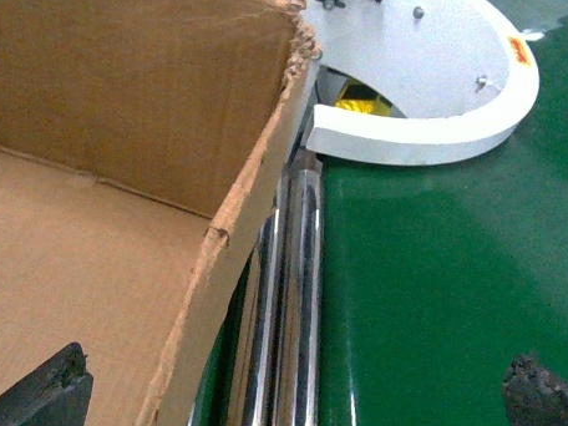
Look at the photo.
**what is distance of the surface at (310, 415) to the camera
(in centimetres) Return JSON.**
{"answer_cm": 35.0}

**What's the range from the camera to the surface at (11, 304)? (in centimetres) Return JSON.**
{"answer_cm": 33.3}

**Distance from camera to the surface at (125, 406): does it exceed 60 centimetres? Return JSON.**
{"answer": false}

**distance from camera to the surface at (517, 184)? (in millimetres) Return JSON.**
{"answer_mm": 602}

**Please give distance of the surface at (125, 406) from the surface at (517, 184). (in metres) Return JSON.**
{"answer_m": 0.501}

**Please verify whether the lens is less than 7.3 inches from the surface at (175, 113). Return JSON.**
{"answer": false}

